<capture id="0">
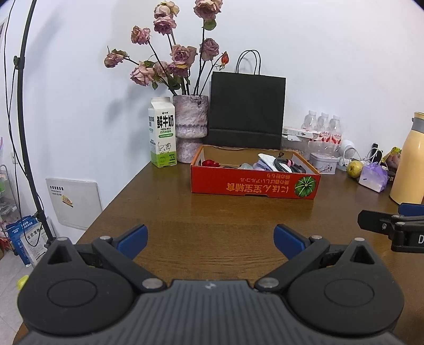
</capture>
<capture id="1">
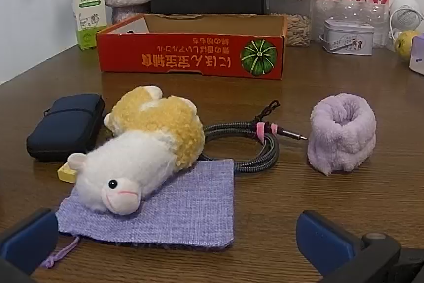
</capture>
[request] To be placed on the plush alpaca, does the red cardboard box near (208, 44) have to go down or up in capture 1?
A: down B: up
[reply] A
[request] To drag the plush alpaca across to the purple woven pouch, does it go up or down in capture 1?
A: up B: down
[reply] B
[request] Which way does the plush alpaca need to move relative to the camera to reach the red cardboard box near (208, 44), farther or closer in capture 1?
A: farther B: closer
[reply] A
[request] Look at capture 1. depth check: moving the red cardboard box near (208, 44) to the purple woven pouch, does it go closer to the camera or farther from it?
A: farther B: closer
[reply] B
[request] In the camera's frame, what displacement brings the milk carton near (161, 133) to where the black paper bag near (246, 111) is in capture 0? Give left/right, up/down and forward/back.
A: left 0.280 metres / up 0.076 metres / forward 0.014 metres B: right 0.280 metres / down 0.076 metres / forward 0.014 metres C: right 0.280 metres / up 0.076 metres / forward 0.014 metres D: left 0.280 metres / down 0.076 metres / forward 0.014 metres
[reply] C
